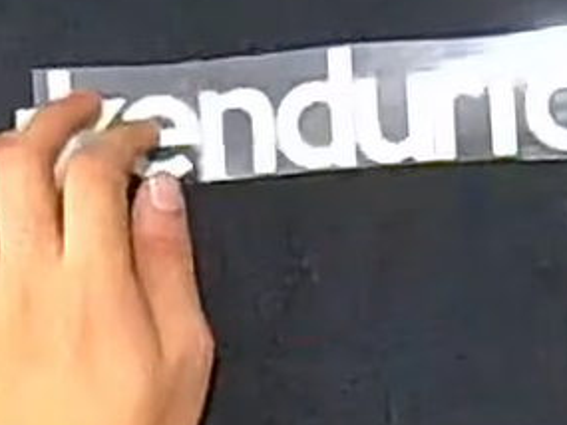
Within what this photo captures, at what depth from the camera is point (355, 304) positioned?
513mm

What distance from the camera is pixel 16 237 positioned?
470 mm

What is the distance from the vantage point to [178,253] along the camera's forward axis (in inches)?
19.54

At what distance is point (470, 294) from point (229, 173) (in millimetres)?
100

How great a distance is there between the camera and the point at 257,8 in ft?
1.760

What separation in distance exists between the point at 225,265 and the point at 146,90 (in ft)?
0.237

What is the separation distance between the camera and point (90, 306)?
462 millimetres

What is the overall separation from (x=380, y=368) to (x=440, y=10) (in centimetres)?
14.3

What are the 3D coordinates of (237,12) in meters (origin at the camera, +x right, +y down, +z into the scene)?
(-0.018, -0.079, 0.537)

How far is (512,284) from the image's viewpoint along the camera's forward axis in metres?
0.501

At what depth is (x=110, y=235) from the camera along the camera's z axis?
472 mm

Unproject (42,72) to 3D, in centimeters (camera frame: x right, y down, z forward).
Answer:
(-9.2, -5.4, 52.7)

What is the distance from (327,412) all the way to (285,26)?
0.494 feet

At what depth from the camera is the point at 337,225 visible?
51.0 cm

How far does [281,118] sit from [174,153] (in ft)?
0.138

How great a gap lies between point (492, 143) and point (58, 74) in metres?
0.167

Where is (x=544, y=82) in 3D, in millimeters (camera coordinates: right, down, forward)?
(95, -48, 495)

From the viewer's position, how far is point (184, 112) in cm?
51.4
